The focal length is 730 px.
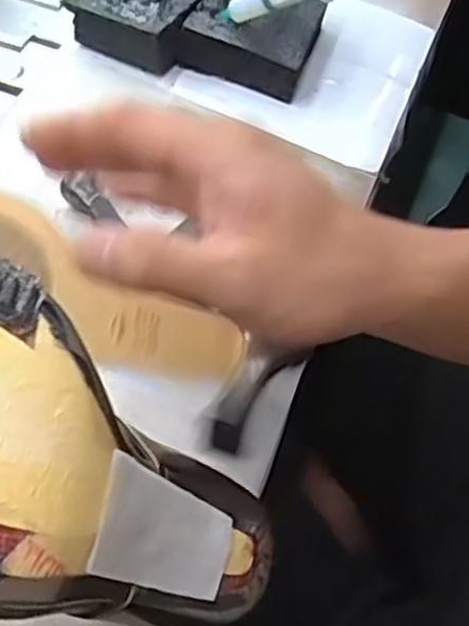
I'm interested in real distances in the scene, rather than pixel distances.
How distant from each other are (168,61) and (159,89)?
0.80 inches

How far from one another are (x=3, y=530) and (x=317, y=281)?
0.448 feet

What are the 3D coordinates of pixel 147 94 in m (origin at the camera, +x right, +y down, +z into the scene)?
(-0.063, -0.156, 0.515)

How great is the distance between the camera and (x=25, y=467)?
18.5cm

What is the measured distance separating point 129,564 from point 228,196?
5.05 inches

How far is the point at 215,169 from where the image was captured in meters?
0.27

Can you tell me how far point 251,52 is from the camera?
1.609ft

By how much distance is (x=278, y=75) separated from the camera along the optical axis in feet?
1.62

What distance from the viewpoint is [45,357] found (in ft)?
0.64

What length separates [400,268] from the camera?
0.28m

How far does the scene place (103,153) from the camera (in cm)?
30.2

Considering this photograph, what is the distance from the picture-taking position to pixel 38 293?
0.20 metres

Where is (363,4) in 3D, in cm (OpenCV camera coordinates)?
(10.2, -24.5, 57.0)

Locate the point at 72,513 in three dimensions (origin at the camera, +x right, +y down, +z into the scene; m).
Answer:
(-0.042, 0.052, 0.193)

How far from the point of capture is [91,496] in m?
0.20

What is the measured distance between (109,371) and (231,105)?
22.2cm
